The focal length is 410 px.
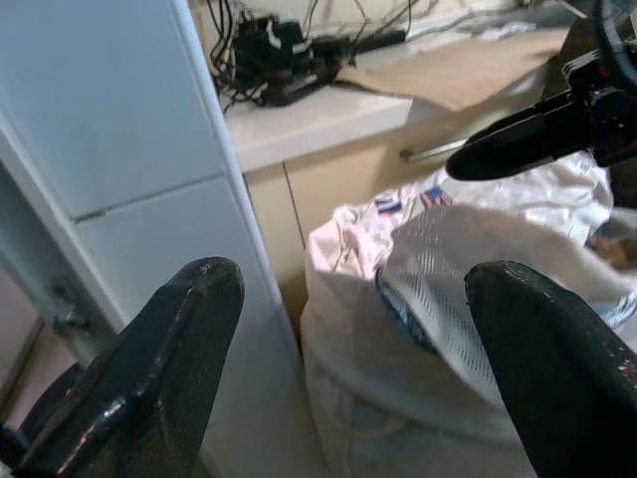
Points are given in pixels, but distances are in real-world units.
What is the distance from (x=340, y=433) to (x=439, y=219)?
0.231m

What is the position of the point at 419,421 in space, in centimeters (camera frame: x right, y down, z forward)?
(8.6, 15.2, 34.2)

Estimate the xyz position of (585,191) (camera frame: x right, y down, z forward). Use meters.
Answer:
(0.321, -0.062, 0.479)

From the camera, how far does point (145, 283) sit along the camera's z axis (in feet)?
1.131

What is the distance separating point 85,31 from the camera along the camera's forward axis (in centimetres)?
25.0

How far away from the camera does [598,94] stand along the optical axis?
190mm

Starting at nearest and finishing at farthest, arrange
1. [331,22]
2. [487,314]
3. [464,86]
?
[487,314], [464,86], [331,22]

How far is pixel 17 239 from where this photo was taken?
28.7 cm

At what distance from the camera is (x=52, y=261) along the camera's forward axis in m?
0.302

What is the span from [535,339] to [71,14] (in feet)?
0.987

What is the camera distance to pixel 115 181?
29.6cm

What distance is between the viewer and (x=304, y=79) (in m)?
0.750

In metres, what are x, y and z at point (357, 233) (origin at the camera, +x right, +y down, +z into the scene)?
(0.050, -0.011, 0.510)

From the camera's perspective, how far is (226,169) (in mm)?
322

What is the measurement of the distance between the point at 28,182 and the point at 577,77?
335 mm

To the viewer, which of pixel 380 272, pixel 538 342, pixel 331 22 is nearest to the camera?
pixel 538 342

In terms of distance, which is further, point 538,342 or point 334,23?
point 334,23

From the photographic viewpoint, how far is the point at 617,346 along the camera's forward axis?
0.208 feet

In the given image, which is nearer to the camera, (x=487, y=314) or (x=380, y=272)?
(x=487, y=314)

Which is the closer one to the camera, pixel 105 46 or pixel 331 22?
pixel 105 46

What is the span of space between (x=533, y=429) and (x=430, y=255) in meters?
0.229

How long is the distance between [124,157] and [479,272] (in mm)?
271
